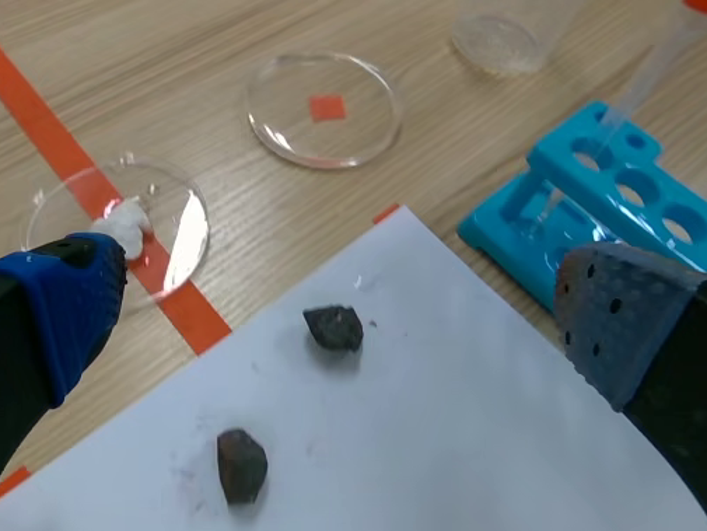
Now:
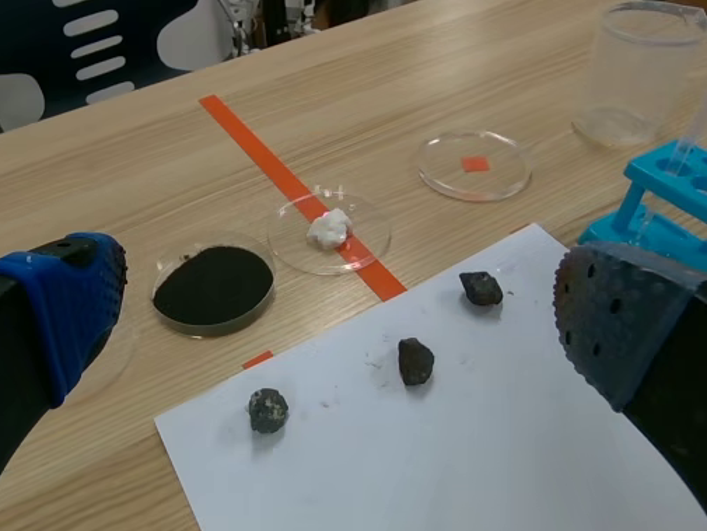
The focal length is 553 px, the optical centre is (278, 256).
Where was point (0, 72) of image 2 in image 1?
out of view
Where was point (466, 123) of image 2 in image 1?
[316, 39]
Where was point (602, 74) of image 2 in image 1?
out of view
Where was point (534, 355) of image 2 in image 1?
[402, 425]
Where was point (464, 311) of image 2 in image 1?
[310, 362]
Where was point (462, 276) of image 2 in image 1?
[308, 315]
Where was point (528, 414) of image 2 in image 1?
[395, 526]
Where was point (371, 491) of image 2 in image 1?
out of view
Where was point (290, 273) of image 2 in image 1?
hidden
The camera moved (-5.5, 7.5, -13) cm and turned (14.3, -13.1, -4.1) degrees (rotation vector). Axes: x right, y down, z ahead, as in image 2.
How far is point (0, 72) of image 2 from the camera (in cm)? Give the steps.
In image 1: out of view, so can't triangulate
Depth ≈ 104.3 cm
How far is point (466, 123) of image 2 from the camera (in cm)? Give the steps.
In image 1: (316, 39)
Lens distortion: small
With the camera's turn undone = (316, 39) rotated by (-14.3, 13.1, 4.1) degrees = (452, 189)
Shift in y = 189 − 123 = 66 px
Pixels from centre = 189 − 256 = -67 px
Depth = (focal length × move down − pixels from centre × move ahead) ÷ shift = (553 × 7.5 − (-67) × (-13)) ÷ 66 = (4147.5 − 871) ÷ 66 = 3276.5 ÷ 66 = 49.6 cm
